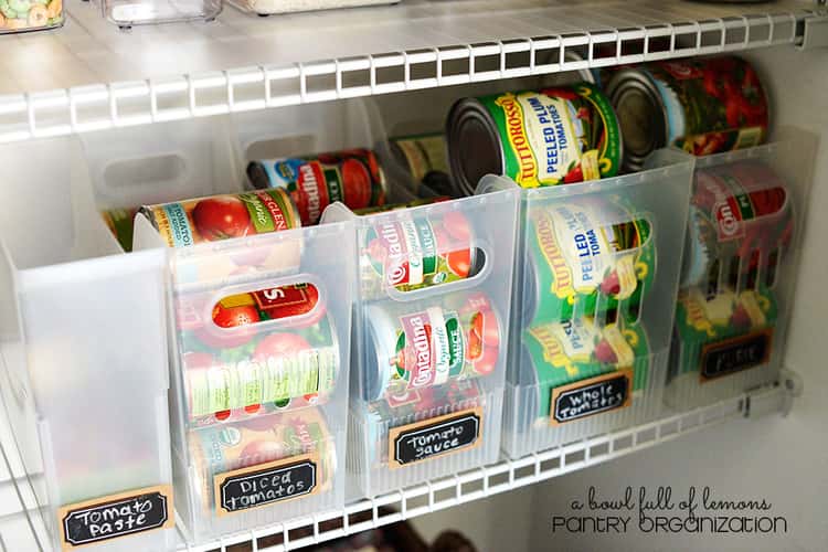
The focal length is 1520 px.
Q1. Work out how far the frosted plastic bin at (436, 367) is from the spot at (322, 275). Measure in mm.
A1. 123 mm.

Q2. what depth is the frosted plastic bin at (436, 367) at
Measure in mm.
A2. 1184 mm.

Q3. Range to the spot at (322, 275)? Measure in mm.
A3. 1132 mm.

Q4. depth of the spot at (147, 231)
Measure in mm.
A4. 1123 mm.

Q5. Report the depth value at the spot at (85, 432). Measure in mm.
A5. 1096 mm.

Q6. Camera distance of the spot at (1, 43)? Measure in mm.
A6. 1134 mm.

